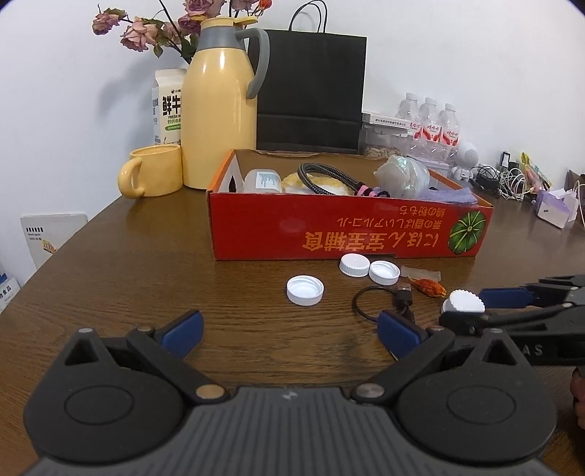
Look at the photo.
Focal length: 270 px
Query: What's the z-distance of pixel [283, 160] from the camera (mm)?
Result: 437 mm
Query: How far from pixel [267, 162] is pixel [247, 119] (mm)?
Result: 83 mm
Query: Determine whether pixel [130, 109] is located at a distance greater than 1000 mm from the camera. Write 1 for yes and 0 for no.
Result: 0
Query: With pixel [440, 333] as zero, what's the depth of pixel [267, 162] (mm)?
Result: 348 mm
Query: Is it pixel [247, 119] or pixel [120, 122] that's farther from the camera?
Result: pixel [120, 122]
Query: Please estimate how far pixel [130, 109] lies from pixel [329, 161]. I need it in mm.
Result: 571 mm
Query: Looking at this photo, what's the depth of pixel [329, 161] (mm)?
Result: 447 mm
